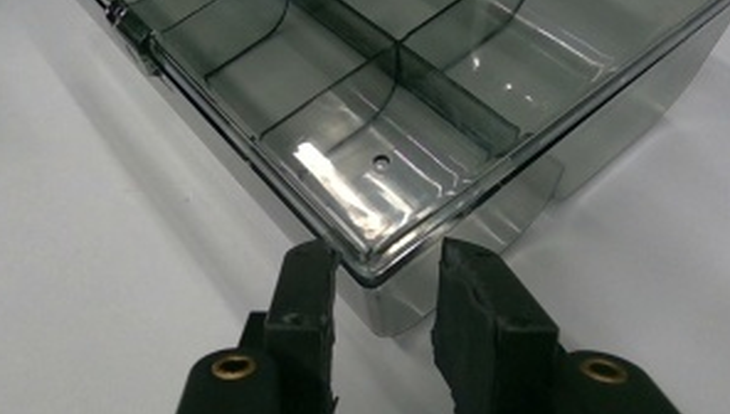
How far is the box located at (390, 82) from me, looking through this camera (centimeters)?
17.4

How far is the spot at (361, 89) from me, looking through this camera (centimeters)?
18.2

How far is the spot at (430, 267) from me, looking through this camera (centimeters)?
10.0

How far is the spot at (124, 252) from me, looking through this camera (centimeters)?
16.1

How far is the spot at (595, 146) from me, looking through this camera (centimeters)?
14.0

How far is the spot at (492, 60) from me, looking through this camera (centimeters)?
18.5

